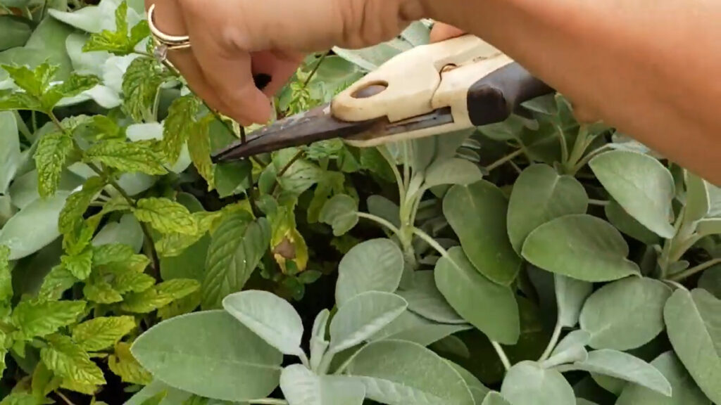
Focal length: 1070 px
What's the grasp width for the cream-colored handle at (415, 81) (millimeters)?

approx. 27 millimeters

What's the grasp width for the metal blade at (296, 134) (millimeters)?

approx. 13 millimeters

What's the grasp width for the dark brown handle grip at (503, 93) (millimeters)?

approx. 19 millimeters

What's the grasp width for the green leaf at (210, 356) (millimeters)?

approx. 35 millimeters

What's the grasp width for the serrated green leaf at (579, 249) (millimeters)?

approx. 28 millimeters

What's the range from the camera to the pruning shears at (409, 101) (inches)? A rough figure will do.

approx. 17 inches

